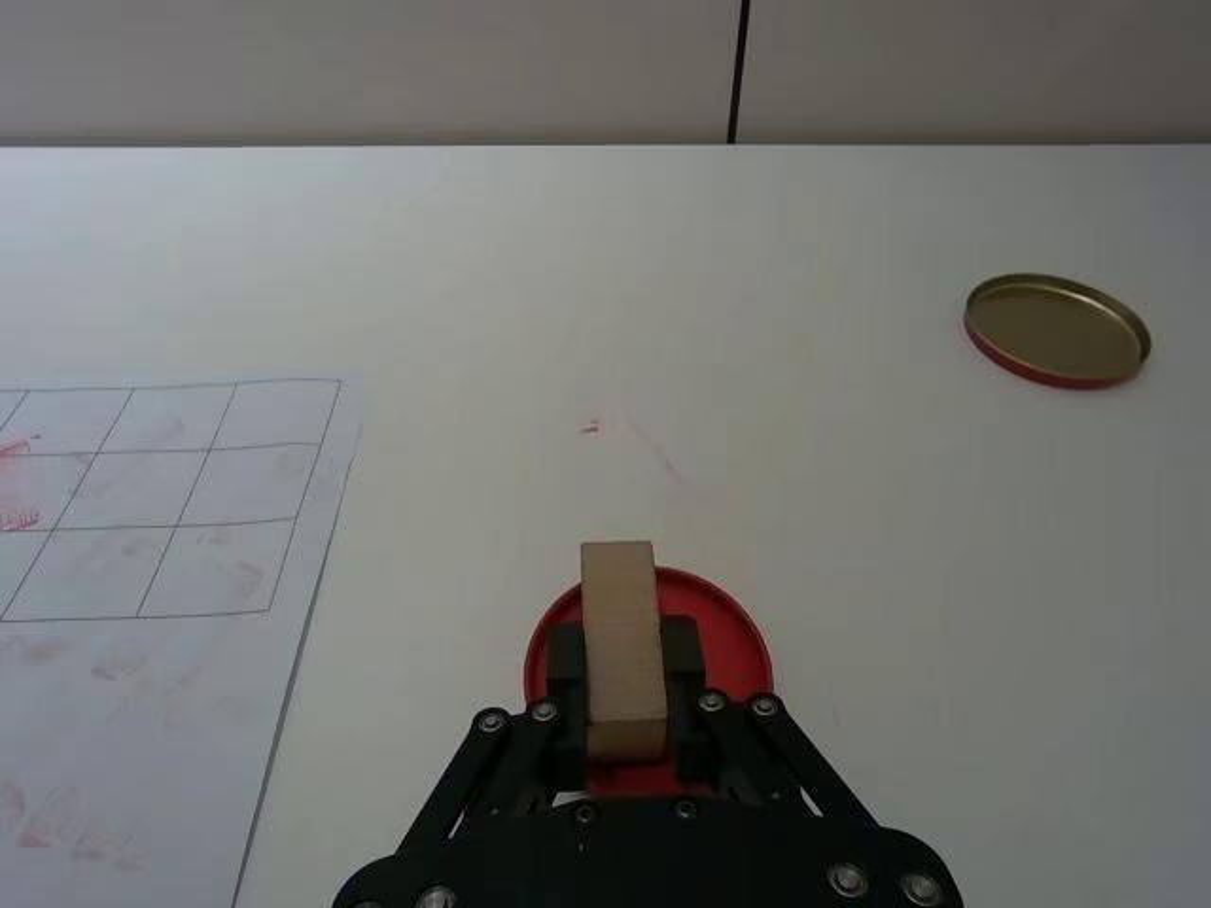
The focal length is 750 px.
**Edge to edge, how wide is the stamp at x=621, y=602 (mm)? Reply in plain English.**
Side to side, the width of the stamp at x=621, y=602 is about 17 millimetres.

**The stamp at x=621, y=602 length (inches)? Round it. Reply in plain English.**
Tip to tip, the stamp at x=621, y=602 measures about 2 inches.

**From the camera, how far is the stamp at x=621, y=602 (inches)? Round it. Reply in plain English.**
The stamp at x=621, y=602 appears at a camera distance of 7 inches.

